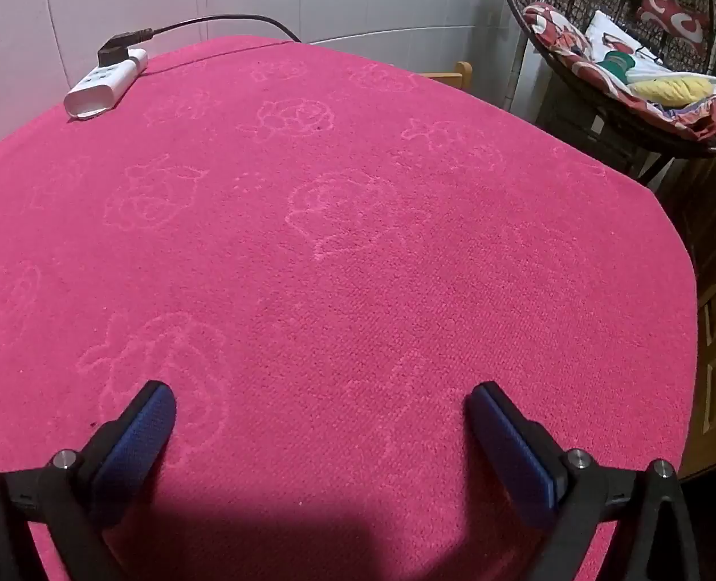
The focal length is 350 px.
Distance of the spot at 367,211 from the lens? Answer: 16.7 cm
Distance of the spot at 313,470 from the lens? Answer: 10.0 cm
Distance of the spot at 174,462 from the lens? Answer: 9.4 cm
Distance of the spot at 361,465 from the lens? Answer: 10.3 cm
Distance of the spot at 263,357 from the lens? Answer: 12.0 cm
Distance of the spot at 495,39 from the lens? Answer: 111.5 cm
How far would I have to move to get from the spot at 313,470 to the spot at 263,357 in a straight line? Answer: 4.4 cm
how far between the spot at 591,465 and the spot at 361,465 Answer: 7.0 cm
